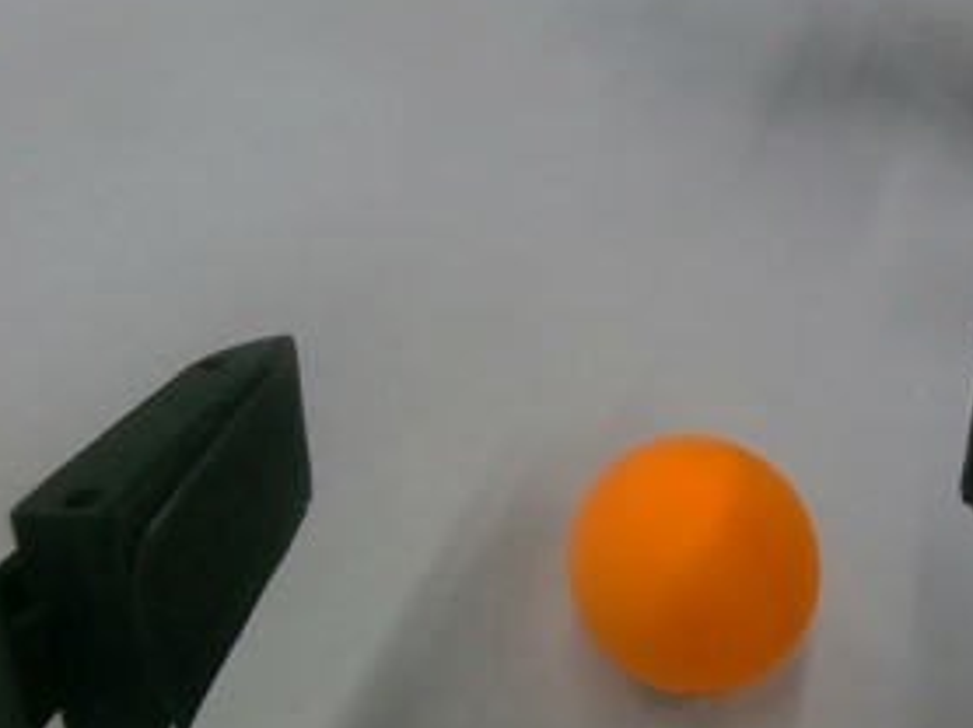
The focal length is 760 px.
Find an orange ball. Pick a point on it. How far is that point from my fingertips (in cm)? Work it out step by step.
Where the fingertips would meet: pixel (621, 372), depth: about 11.4 cm
Orange ball: pixel (694, 551), depth: about 11.2 cm
Ahead = object depth - fingertip depth = 11.2 - 11.4 = -0.2 cm
Right of the fingertips: about 1.1 cm
Down from the fingertips: about 2.6 cm
Distance = sqrt(ahead^2 + right^2 + down^2) = sqrt((-0.2)^2 + 1.1^2 + 2.6^2) = 2.8 cm
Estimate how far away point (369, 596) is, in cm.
13.6
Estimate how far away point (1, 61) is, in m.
0.242
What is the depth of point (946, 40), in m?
0.324
